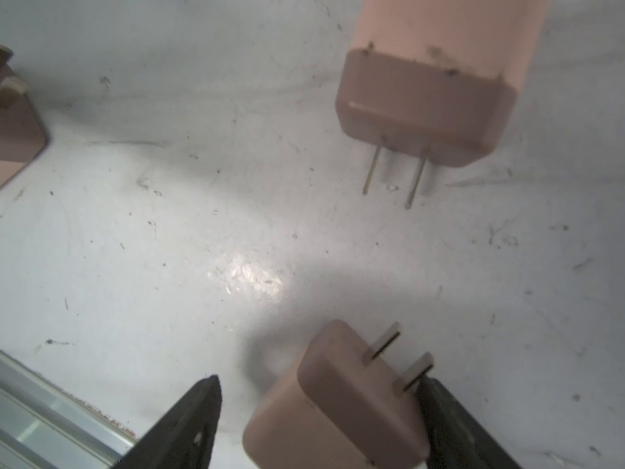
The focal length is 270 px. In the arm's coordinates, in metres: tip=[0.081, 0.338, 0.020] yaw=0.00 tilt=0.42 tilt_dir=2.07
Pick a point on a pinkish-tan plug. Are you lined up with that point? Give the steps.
Pinkish-tan plug: at (338, 408)
Spot straight below the gripper: (321, 394)
Error right in the image: about 0.009 m
Error up in the image: about 0.008 m (as if seen from straight overhead; perspective puts the point's pixel below the landing spot)
Image right, in the arm's axes = (cos(yaw), sin(yaw)) = (cos(0.00), sin(0.00)) = (1.000, 0.000)
Image up, in the arm's axes = (-sin(yaw), cos(yaw)) = (0.000, 1.000)
Move = error right * image right + error up * image up = 0.009 * (1.000, 0.000) + 0.008 * (0.000, 1.000) = (0.009, 0.008) m
Target = tip + move = (0.081, 0.338) + (0.009, 0.008) = (0.090, 0.346) m
Distance to move = sqrt(0.009^2 + 0.008^2) = 0.012 m
Lined up (within 0.02 m)? 0.012 < 0.02, so yes
